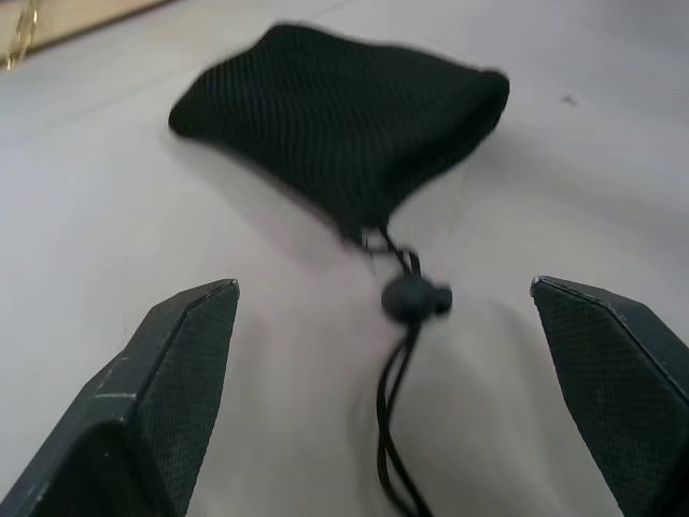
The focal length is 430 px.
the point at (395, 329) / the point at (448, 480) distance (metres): 0.04
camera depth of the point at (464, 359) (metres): 0.11
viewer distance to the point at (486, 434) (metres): 0.10
